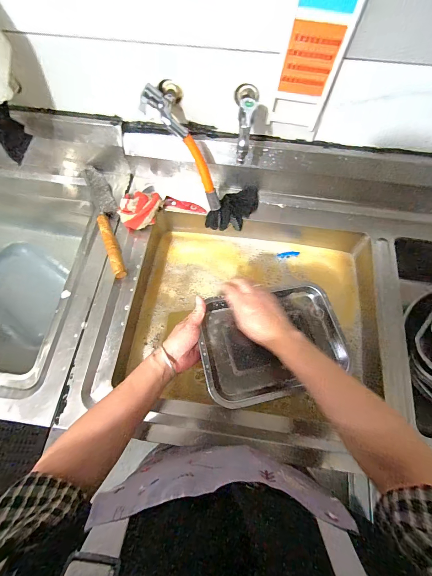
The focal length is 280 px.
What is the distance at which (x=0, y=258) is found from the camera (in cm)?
75.6

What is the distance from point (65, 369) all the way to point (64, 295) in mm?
157

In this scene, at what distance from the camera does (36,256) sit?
2.513 feet

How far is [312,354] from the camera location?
43.8 cm

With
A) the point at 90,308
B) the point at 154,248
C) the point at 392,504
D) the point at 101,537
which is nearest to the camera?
the point at 101,537

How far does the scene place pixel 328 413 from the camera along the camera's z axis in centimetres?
38.8

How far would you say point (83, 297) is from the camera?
58.0cm

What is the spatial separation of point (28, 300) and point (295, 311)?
2.158 ft

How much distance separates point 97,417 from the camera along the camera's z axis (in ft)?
1.271

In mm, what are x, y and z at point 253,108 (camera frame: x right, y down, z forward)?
(62, -294, 465)

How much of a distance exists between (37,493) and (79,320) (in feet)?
1.026

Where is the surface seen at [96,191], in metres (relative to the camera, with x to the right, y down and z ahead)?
(-0.287, -0.233, 0.684)

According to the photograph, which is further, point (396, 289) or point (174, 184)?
point (174, 184)

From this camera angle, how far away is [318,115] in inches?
21.52

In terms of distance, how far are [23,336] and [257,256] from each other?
2.051ft

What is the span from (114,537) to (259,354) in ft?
1.081

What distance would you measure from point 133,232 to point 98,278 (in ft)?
0.438

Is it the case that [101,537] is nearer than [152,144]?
Yes

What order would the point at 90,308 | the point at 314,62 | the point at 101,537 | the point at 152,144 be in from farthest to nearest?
the point at 152,144 → the point at 90,308 → the point at 314,62 → the point at 101,537

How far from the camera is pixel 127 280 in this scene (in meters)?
0.602

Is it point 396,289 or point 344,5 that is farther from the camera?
point 396,289

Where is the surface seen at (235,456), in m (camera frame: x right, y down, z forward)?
(0.022, 0.195, 0.328)

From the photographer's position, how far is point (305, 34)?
0.432 metres
